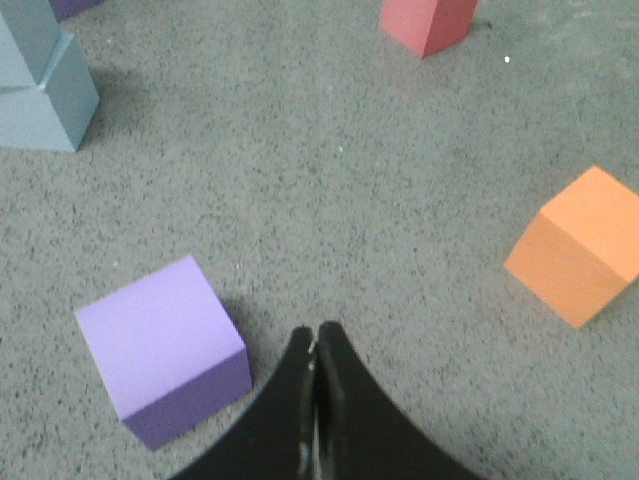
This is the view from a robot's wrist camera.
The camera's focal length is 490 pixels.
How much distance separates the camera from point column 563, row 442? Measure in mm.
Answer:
273mm.
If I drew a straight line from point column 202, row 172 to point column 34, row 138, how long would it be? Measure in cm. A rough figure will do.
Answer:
12cm.
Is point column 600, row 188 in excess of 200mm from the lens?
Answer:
Yes.
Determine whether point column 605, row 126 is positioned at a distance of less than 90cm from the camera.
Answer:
Yes.
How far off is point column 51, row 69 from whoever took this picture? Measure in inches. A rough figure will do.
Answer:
13in.
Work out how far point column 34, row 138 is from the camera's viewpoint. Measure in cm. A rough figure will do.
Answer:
36cm.
